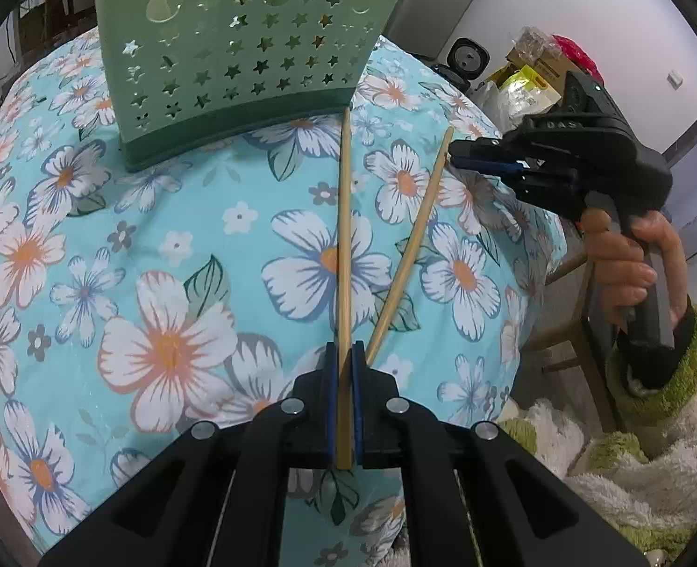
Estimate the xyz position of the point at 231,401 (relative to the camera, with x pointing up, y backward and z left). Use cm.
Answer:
(-4.8, -10.2, 4.7)

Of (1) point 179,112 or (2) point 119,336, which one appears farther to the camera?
(1) point 179,112

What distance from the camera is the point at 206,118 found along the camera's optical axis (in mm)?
137

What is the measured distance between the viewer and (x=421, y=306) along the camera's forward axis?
14.8cm

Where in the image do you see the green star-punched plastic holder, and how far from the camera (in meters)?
(249, 67), 0.123 meters

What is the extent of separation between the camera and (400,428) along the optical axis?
0.231 feet

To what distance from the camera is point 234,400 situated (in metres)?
0.10

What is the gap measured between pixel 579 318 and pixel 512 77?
1.47 m

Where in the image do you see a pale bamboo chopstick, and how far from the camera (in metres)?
[344,226], 0.147 metres

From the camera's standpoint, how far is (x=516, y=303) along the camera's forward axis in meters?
0.18

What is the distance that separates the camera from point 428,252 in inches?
6.49

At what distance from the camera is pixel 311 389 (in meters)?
0.09

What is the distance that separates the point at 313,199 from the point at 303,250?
33 mm

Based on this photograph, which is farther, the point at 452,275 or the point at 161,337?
the point at 452,275

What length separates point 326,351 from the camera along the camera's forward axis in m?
0.12

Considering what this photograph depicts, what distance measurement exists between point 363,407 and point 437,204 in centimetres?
14.9

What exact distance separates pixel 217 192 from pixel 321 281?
73mm

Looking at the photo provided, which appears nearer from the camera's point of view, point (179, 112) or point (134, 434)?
point (134, 434)

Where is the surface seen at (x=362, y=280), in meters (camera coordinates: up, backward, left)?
(0.001, -0.141, -0.007)
